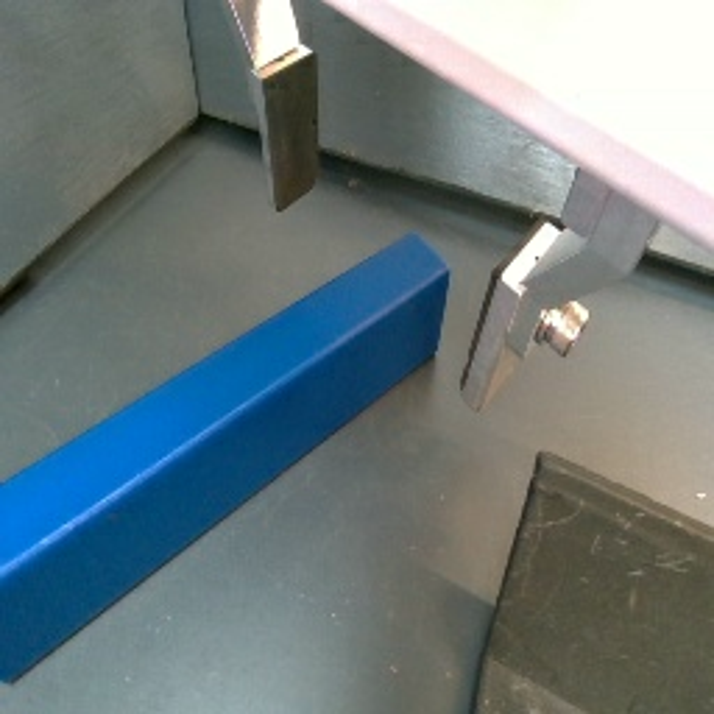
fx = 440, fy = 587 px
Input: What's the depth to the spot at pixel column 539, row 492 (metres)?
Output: 0.102 m.
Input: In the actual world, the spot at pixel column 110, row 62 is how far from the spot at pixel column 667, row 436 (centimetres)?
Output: 27.9 cm.
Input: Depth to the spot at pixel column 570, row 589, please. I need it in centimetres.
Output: 10.1 cm.
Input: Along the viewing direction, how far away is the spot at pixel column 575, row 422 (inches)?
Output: 6.0 in.
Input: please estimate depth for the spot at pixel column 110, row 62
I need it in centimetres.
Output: 22.2 cm.
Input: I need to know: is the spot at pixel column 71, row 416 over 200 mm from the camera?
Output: No.
